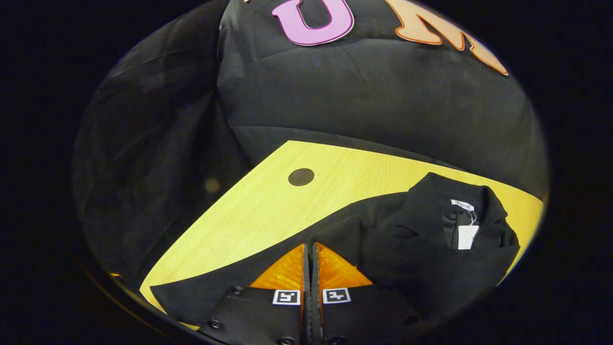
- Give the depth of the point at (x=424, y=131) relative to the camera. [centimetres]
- Around 33.1 centimeters.
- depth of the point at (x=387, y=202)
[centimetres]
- Approximately 21.3 centimeters.
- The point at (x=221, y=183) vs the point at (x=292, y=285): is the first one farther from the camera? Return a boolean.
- true
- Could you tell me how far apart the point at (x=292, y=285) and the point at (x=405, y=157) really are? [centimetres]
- Close to 45.0 centimeters.
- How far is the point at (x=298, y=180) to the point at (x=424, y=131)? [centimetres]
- Just about 34.7 centimeters.
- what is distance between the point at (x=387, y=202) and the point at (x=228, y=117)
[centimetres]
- It's about 77.9 centimeters.
